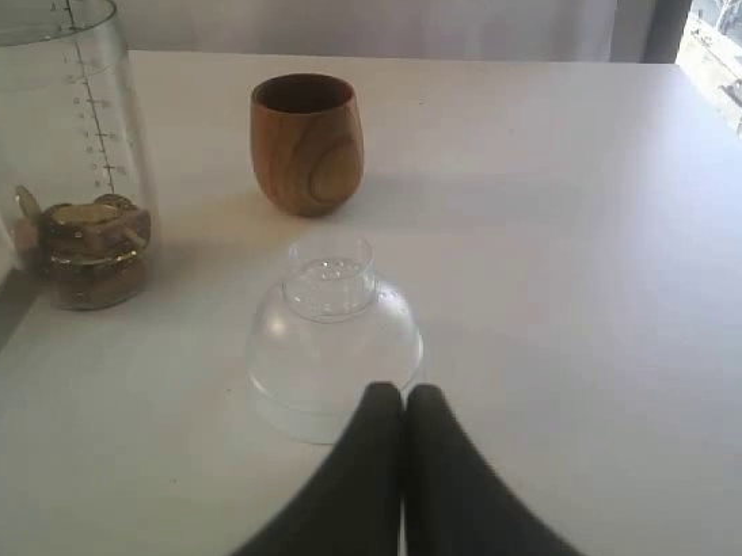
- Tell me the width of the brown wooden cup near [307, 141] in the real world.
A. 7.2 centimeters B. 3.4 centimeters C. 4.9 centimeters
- A.
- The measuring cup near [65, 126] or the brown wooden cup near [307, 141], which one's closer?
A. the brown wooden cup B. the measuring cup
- B.
